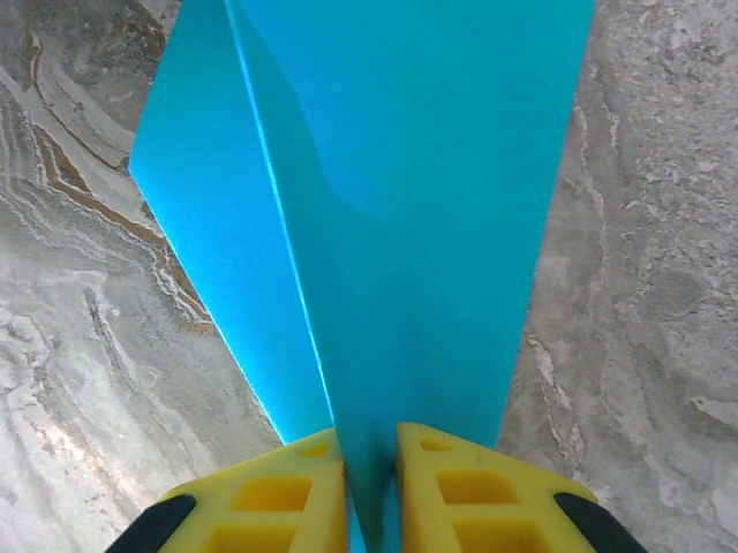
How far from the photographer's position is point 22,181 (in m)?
0.107

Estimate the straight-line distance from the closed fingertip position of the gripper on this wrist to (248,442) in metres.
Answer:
0.028

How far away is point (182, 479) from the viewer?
0.097 meters

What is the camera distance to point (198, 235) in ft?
0.339

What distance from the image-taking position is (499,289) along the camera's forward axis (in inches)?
3.96

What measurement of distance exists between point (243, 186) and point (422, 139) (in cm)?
4.2

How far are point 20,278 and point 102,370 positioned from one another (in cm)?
3.0

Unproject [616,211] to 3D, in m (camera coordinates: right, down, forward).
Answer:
(0.058, -0.016, 0.106)

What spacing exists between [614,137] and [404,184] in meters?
0.054

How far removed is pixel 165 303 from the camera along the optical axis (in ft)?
0.338

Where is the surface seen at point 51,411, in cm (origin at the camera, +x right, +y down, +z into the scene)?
(-7.1, 3.0, 9.9)

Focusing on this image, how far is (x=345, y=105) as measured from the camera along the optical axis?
0.346 feet

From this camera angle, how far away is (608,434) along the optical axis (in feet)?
0.325

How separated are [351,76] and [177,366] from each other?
79 mm

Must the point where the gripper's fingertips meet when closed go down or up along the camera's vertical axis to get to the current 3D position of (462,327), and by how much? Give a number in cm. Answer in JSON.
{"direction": "up", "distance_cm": 2.4}

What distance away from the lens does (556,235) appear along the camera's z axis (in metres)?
0.106

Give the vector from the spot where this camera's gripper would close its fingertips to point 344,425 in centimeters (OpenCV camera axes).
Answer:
(-0.6, -0.7, -0.8)

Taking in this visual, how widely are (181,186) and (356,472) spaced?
74 millimetres

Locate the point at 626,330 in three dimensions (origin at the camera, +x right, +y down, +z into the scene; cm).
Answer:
(5.9, 1.2, 10.2)

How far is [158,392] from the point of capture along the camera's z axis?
100mm

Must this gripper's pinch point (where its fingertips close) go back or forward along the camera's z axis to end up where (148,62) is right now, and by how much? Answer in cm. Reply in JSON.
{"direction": "forward", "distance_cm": 1.8}

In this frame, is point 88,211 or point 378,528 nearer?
point 378,528

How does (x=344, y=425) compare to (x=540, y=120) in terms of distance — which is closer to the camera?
(x=344, y=425)

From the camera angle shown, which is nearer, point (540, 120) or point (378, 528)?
point (378, 528)

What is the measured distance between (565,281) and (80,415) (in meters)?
0.114
